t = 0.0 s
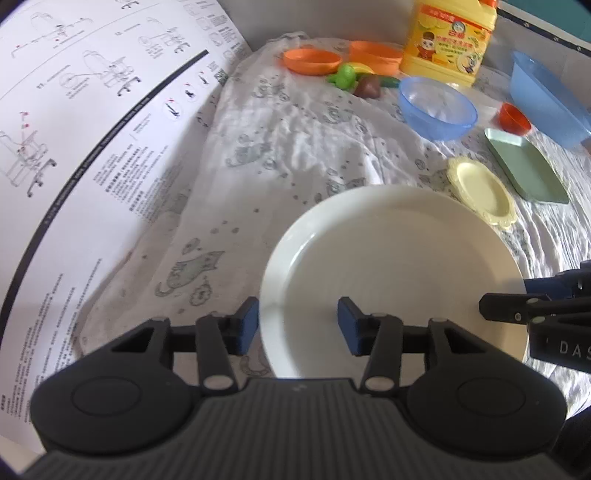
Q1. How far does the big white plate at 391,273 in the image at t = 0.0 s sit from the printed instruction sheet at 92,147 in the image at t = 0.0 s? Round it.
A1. 0.29 metres

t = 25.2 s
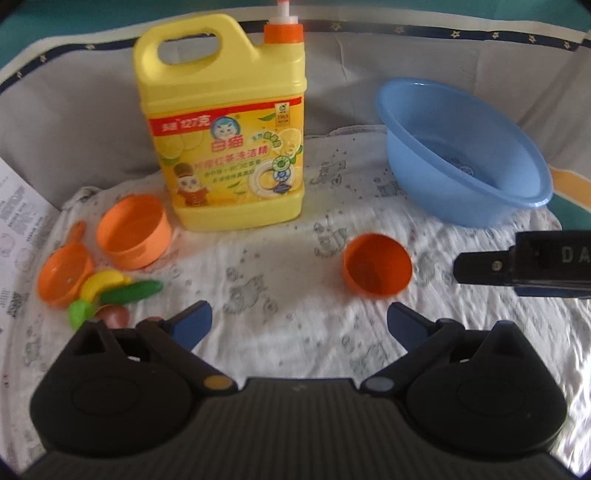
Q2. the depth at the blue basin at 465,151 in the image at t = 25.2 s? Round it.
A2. 0.40 metres

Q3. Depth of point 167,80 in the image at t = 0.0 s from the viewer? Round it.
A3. 0.29 metres

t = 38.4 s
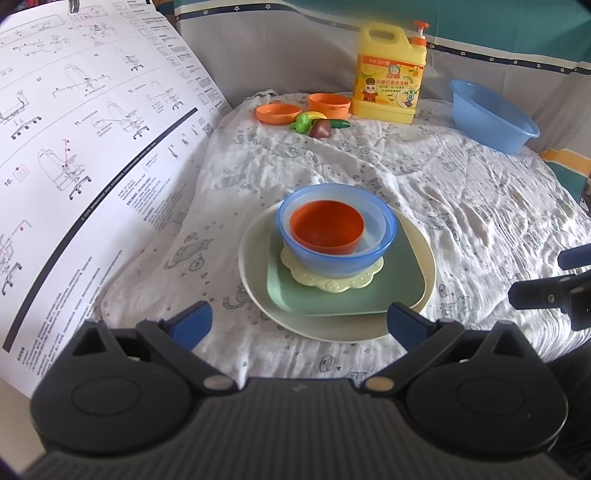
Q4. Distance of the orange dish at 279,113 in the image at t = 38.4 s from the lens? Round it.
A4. 0.54 metres

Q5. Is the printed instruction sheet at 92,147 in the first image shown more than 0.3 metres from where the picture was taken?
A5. no

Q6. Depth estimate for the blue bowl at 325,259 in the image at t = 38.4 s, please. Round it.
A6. 0.21 metres

